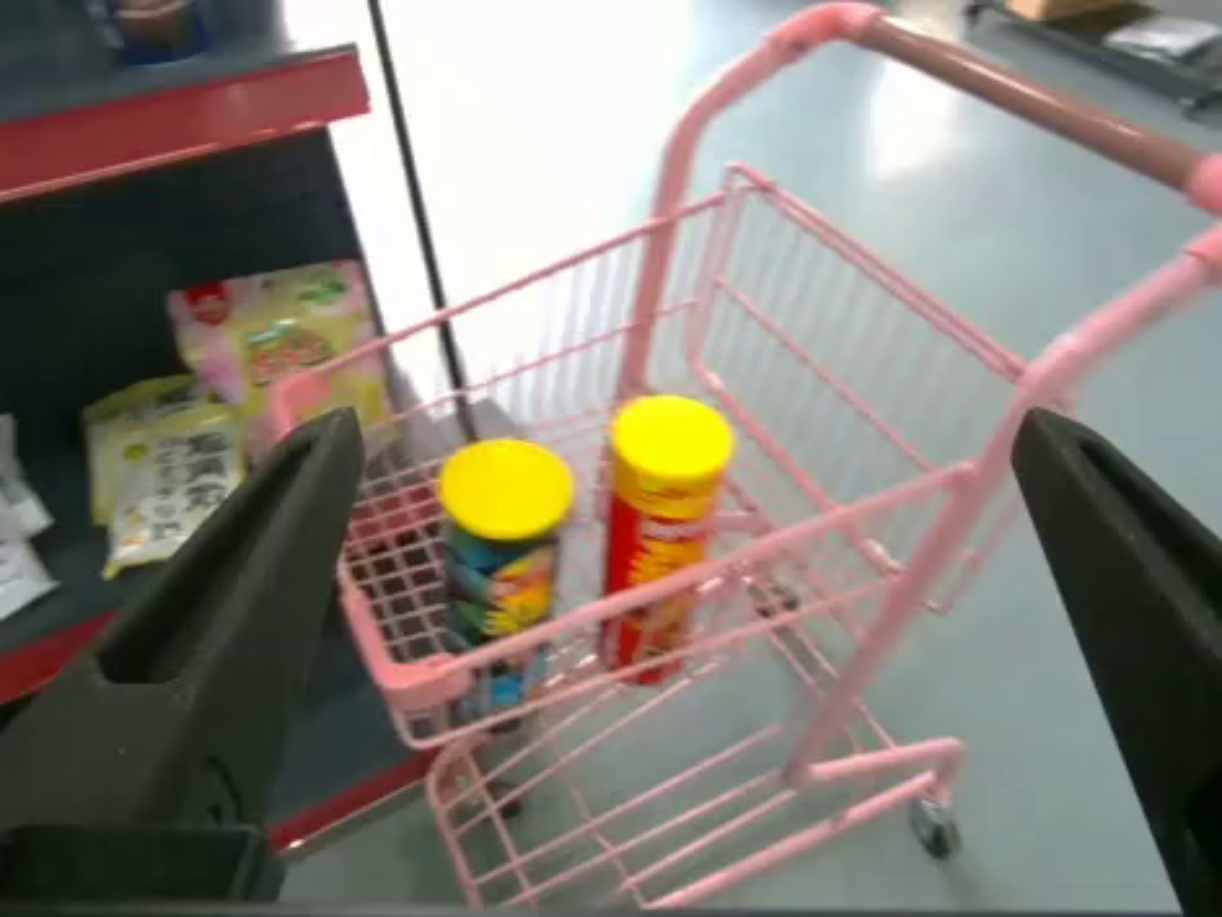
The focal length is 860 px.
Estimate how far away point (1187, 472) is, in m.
1.462
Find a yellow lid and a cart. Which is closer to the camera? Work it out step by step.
Yellow lid: at (503, 480), depth ~ 43.9 cm
Cart: at (648, 825), depth ~ 103.2 cm
Depths: 43.9 < 103.2
Answer: yellow lid
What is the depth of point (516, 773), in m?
1.056
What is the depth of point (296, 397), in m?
0.627
